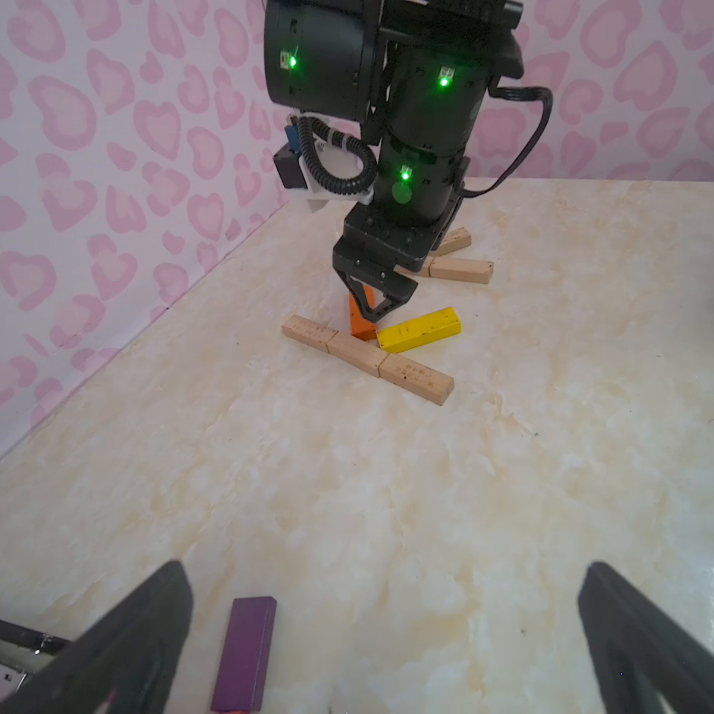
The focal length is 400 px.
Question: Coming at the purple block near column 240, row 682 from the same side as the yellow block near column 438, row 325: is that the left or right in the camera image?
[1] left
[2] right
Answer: [2] right

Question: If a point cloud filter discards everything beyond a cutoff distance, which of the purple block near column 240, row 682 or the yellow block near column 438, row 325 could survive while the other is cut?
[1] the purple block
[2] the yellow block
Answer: [1] the purple block

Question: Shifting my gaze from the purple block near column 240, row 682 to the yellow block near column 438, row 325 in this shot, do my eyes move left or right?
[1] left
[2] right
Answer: [2] right

